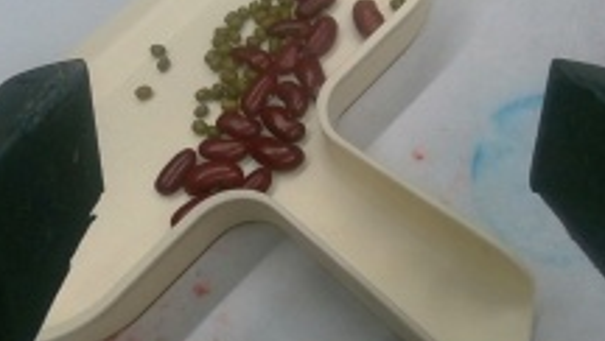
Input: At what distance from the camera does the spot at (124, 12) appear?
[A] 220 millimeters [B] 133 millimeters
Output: A
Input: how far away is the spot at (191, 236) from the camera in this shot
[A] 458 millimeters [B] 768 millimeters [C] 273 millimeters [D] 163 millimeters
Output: D
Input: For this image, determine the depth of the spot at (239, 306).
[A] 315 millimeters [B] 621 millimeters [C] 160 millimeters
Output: C
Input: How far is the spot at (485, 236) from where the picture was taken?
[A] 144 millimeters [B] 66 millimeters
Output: A
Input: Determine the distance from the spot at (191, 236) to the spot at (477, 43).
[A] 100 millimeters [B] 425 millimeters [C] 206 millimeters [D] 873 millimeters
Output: A
